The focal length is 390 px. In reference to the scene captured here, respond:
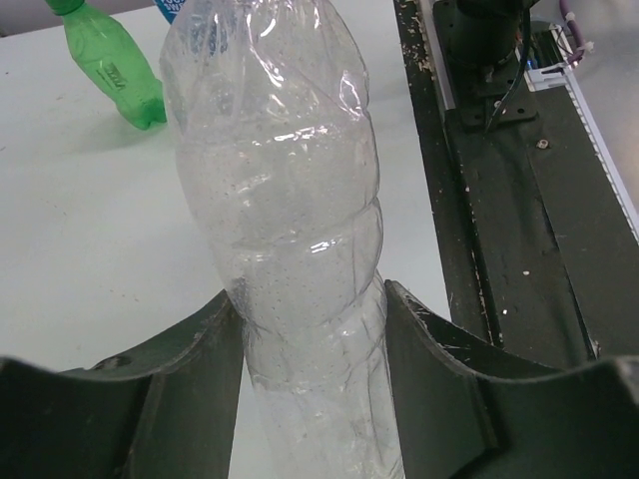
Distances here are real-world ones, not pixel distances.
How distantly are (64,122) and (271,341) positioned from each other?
0.548m

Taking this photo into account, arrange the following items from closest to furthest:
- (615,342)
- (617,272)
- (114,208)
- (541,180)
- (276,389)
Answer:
(276,389) → (615,342) → (617,272) → (541,180) → (114,208)

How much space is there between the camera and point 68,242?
41.7 centimetres

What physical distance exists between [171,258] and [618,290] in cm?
38.4

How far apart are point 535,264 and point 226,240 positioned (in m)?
0.288

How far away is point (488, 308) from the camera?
12.06 inches

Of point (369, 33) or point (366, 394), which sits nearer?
point (366, 394)

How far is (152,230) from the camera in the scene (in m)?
0.404

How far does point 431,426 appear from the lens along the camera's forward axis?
0.086m

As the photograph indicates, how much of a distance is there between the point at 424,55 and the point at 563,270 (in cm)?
30.0

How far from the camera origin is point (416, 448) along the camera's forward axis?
0.099 metres

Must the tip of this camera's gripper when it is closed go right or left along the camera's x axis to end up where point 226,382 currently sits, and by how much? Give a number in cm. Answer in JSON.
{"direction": "left", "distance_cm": 2.6}

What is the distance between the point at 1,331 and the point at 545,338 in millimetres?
492

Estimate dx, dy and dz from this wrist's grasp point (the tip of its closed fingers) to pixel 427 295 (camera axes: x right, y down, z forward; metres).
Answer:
(0.088, 0.026, 0.172)

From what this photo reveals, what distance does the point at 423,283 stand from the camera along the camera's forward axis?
0.326 metres

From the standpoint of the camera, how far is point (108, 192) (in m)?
0.440

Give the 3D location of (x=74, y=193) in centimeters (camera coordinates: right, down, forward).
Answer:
(-28.9, -5.7, 44.9)

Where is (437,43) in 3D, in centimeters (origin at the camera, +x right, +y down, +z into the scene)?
(13.4, -23.2, 45.1)

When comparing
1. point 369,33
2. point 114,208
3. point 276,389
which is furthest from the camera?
point 369,33

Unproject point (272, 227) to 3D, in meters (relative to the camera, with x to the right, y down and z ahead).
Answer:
(-0.013, -0.004, 0.096)

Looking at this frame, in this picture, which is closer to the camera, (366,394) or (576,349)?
(366,394)

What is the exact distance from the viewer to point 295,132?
9.2 cm

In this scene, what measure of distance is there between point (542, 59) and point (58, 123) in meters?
0.593

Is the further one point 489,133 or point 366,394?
point 489,133

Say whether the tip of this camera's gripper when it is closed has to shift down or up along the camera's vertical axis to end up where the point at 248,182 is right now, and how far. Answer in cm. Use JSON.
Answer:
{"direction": "up", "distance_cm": 3.2}

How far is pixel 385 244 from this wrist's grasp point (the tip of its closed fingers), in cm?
20.8

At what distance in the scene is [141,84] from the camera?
42.1 centimetres
